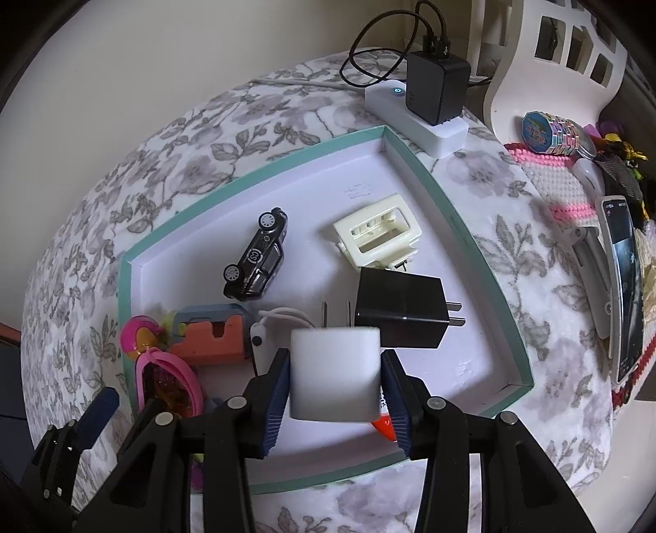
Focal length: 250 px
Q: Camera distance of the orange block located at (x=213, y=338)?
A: Approximately 6.3in.
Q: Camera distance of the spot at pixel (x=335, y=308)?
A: Approximately 6.9in.
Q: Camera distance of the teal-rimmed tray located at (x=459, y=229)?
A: Approximately 6.1in.
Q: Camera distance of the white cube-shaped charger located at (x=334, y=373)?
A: Approximately 4.0in.
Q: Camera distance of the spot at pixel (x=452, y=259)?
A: Approximately 6.7in.
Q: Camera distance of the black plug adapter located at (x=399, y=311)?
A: Approximately 5.2in.
